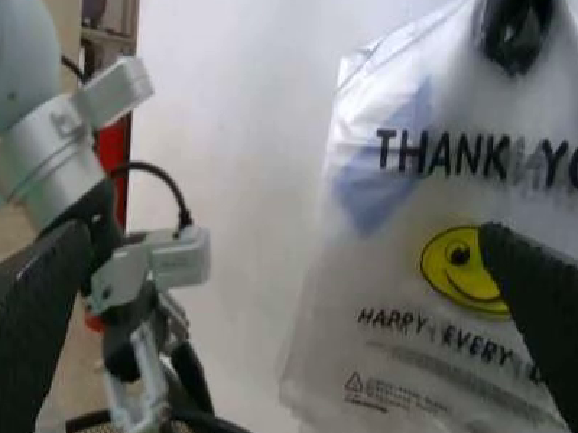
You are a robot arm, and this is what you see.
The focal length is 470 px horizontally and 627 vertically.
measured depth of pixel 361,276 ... 49 cm
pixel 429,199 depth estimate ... 47 cm
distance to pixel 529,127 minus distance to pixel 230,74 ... -32 cm
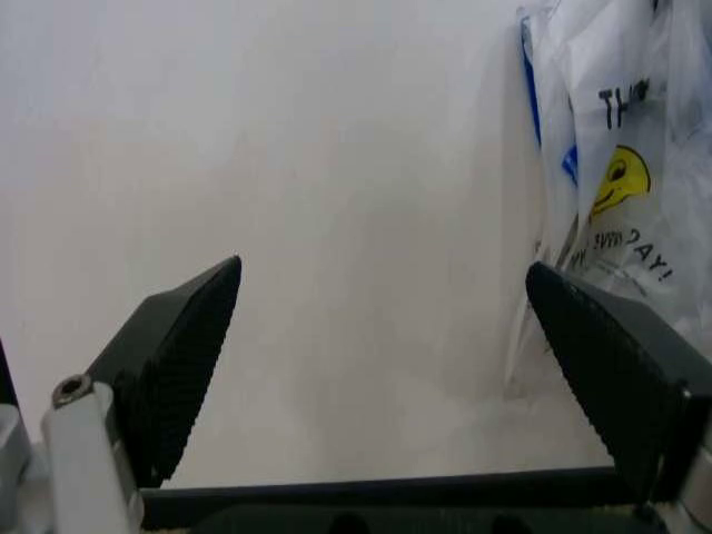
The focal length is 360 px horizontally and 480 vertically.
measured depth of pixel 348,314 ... 47 cm
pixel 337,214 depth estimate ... 45 cm
